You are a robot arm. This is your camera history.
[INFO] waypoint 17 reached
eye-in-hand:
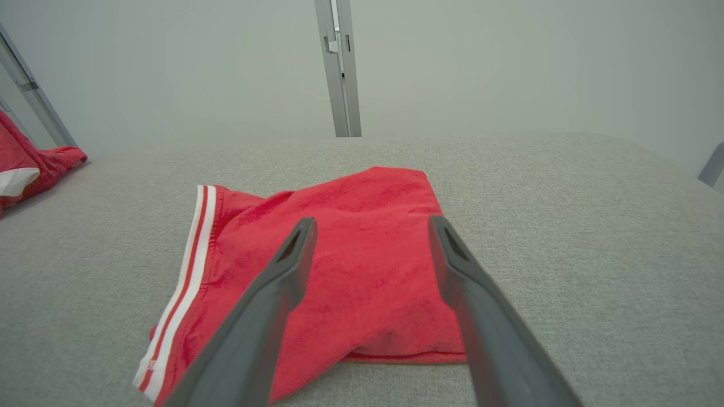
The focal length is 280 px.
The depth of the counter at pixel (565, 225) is 254 mm.
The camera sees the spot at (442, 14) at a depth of 612 mm.
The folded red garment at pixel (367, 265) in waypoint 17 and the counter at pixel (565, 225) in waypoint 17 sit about 196 mm from each other.
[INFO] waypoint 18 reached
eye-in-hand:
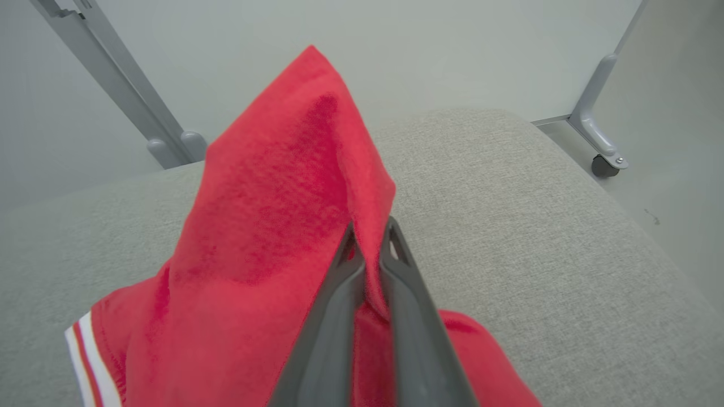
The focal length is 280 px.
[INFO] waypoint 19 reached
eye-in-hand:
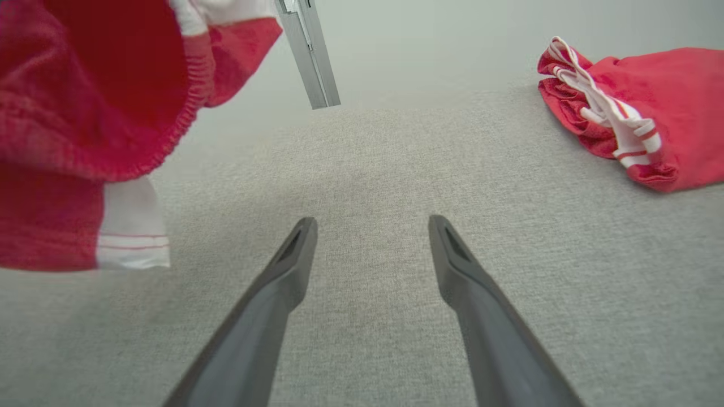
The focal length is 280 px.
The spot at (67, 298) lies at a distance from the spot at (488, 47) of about 780 mm.
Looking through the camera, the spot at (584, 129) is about 214 mm away.
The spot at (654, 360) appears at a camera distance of 115 mm.
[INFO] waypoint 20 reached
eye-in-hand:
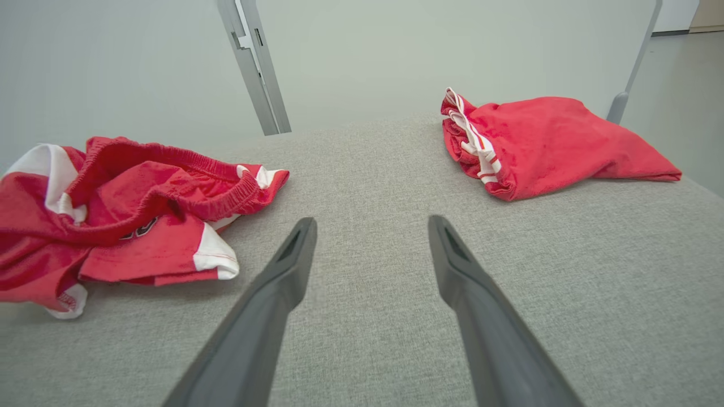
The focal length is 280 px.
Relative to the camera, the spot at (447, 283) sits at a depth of 84 mm.
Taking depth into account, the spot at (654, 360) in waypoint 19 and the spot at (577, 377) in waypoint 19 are 35 mm apart.
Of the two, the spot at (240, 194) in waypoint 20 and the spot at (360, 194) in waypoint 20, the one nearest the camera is the spot at (240, 194) in waypoint 20.
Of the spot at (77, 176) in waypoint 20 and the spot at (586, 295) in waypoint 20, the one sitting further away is the spot at (77, 176) in waypoint 20.
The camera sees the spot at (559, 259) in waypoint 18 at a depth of 218 mm.
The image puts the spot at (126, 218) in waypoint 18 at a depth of 259 mm.
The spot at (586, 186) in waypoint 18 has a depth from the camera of 264 mm.
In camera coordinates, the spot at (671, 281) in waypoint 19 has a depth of 134 mm.
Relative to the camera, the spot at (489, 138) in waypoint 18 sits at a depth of 317 mm.
